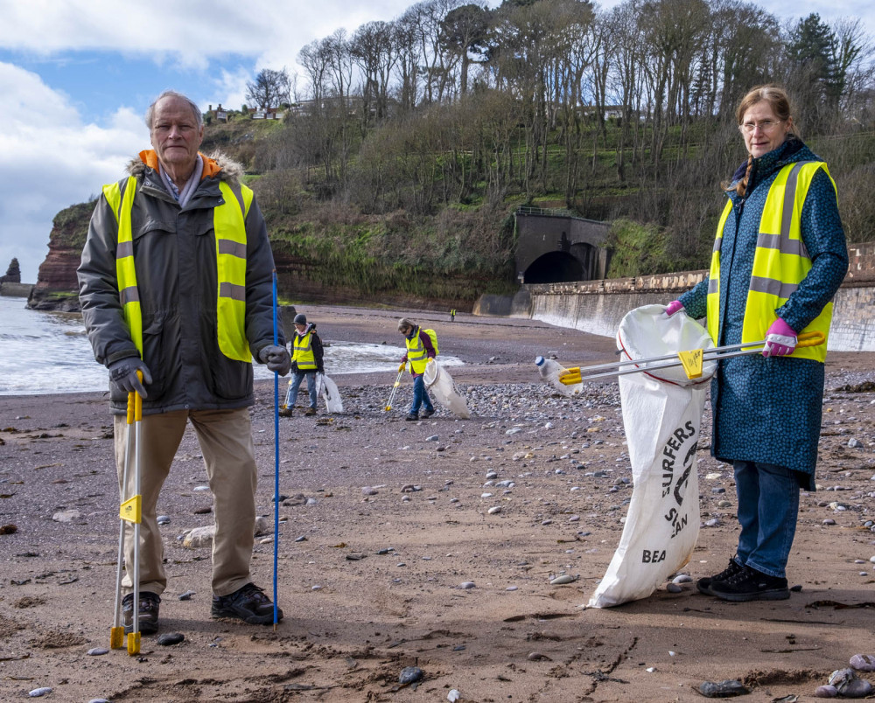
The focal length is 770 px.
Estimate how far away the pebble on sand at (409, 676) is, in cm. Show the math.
Opposite edges: (398, 679), (424, 672)
Physical span ≈ 9.1 cm
Apparent span = √((424 − 398)² + (679 − 672)²) = 27 px
Depth = focal length × physical span ÷ apparent span = 770 × 9.1 ÷ 27 = 259.5 cm
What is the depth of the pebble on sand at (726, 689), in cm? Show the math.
Opposite edges: (698, 691), (747, 687)
Physical span ≈ 14.9 cm
Apparent span = √((747 − 698)² + (691 − 687)²) = 49 px
Depth = focal length × physical span ÷ apparent span = 770 × 14.9 ÷ 49 = 234.1 cm
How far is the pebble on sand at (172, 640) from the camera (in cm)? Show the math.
Opposite edges: (157, 641), (185, 637)
Physical span ≈ 11.0 cm
Apparent span = √((185 − 157)² + (641 − 637)²) = 28 px
Depth = focal length × physical span ÷ apparent span = 770 × 11.0 ÷ 28 = 302.5 cm
